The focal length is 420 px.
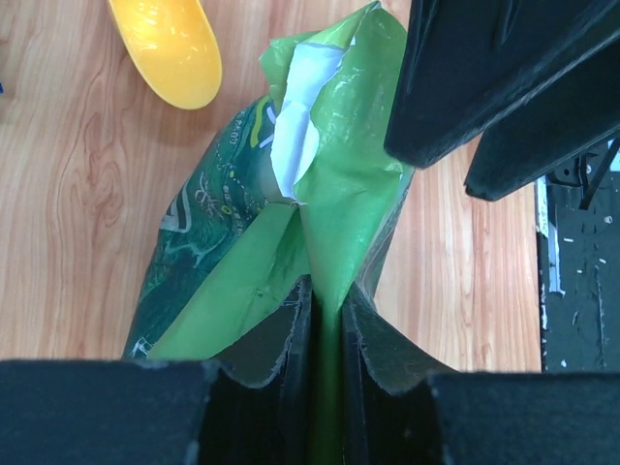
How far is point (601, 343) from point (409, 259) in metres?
0.205

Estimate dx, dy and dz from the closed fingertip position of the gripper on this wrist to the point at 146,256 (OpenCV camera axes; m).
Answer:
(-0.120, -0.002, 0.149)

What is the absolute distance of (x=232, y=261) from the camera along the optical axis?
0.161 m

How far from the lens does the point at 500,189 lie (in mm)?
161

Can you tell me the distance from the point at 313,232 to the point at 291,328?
38mm

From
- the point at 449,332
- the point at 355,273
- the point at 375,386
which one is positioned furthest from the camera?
the point at 449,332

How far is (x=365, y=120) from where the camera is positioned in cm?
12.9

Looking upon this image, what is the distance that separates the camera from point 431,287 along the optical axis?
34.6 cm

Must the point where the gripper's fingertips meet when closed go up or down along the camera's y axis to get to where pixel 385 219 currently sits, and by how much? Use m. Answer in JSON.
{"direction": "up", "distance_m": 0.023}

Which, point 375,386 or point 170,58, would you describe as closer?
point 375,386

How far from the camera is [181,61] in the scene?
0.290 metres

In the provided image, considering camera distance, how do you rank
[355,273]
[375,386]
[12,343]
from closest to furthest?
[375,386] → [355,273] → [12,343]

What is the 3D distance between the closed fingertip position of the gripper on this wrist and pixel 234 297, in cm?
3.4

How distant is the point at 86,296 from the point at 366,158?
0.781 ft

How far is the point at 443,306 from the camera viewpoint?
0.346 metres

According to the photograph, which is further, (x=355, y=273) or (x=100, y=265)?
(x=100, y=265)

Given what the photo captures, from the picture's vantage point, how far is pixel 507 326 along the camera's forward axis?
35.7 cm

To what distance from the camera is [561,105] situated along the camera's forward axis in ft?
0.461

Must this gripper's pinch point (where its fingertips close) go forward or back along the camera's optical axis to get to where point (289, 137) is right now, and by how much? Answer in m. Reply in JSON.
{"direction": "back", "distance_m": 0.020}

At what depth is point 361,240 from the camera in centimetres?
12.2

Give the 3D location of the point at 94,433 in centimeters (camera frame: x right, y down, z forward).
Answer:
(-1.6, 1.5, 3.1)

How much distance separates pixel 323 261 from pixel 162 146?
9.24 inches

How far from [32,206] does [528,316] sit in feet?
1.310

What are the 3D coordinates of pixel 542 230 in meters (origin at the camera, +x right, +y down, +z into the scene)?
(0.218, -0.002, 0.382)

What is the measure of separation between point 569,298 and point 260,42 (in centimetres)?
35.6

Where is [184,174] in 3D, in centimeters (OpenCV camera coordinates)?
(-9.2, -4.3, 31.4)

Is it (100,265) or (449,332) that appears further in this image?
(449,332)
